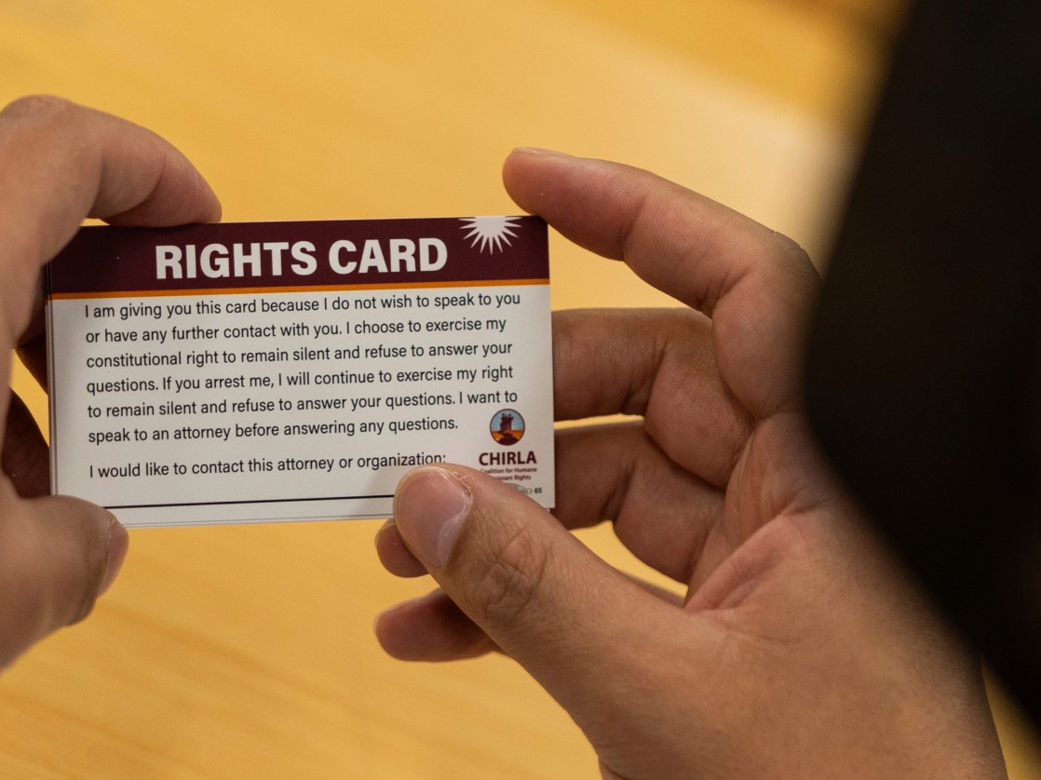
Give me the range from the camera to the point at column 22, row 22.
400 mm

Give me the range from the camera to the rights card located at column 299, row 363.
319 mm

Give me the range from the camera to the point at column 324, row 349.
320 mm

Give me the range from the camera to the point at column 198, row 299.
317 mm

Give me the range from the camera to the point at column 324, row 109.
410 mm

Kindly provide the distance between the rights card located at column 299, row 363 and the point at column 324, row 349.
6 mm

